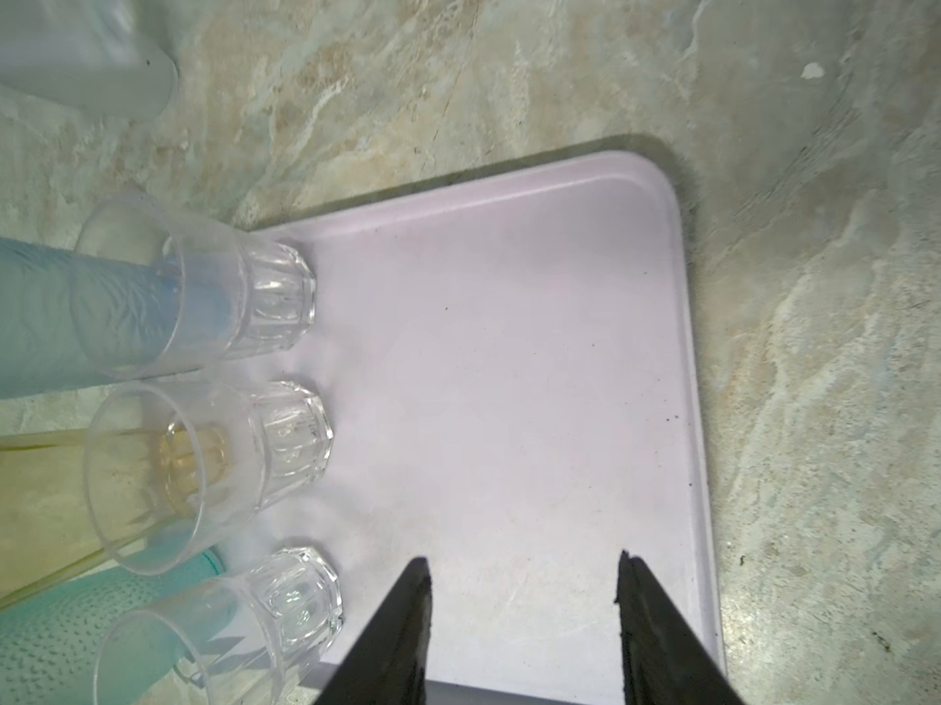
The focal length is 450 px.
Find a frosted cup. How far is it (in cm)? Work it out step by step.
Pixel: (236, 444)
Opposite edges: (163, 382), (239, 526)
Size in the image = √((239 - 163)² + (526 - 382)²) = 163 px
Real size ≈ 7.4 cm
Depth = focal length × real size / size in the image = 450 × 7.4 / 163 = 20.4 cm
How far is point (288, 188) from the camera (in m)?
0.30
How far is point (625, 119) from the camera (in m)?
0.23
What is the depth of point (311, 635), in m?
0.26
